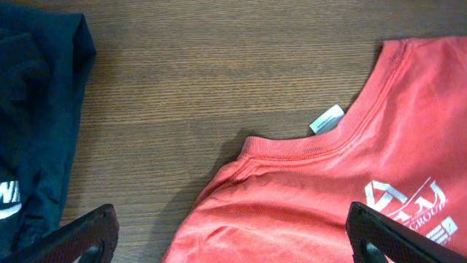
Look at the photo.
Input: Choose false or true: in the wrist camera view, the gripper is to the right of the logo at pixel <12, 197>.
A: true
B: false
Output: A
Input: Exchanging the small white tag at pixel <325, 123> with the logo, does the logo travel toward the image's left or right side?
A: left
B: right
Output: B
